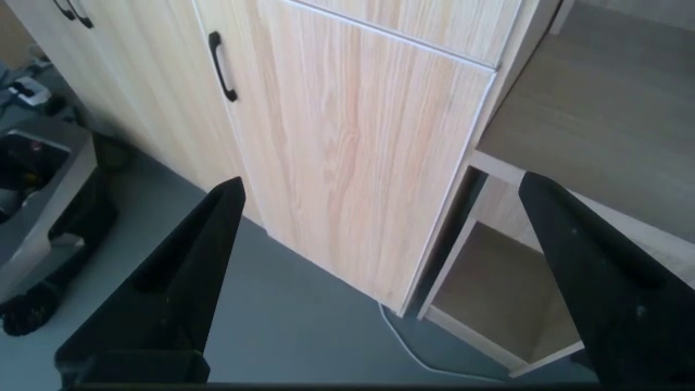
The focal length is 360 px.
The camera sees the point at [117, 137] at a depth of 121 centimeters.
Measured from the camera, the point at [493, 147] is 45 centimeters away.
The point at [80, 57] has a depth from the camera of 90 centimeters.
